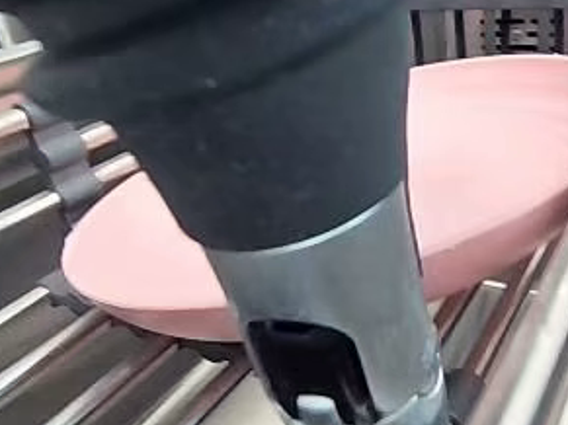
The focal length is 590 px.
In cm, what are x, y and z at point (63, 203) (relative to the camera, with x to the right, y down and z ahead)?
(-9.6, -0.5, 27.6)

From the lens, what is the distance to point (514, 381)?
0.08 m

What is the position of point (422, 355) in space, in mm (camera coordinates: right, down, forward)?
(18, 18, 74)

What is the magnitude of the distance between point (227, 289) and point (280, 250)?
1.2 centimetres

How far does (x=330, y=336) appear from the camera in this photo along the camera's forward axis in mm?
67

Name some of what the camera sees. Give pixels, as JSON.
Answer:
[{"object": "pink dish", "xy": [514, 141]}]

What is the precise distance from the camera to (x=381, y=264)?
0.07 m

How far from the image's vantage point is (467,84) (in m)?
0.27

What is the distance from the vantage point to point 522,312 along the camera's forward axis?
0.10 meters

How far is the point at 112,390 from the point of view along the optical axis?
221mm

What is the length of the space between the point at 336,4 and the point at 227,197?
0.02 m

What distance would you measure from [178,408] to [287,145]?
180 mm

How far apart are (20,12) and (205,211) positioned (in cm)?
2.4

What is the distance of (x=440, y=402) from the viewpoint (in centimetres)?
7.6

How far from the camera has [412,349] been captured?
0.236 feet
